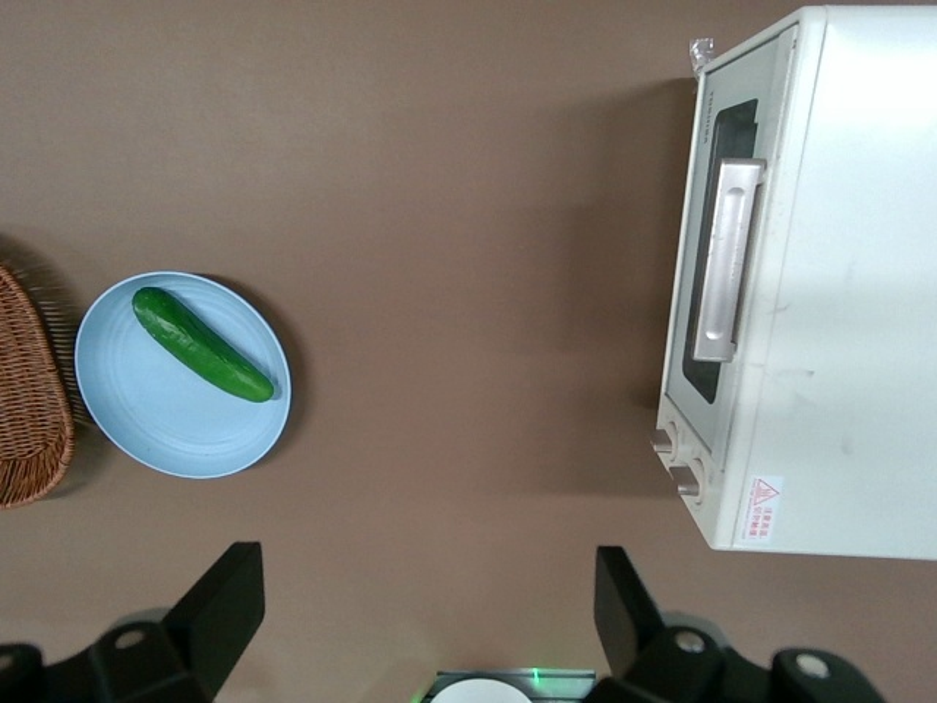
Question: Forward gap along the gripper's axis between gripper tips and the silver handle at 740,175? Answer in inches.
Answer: Still 8.6 in.

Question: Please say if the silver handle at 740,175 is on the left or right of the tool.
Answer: Confirmed: right.

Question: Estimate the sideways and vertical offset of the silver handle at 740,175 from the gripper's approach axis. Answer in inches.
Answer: It's 6.9 in to the right and 5.4 in up.

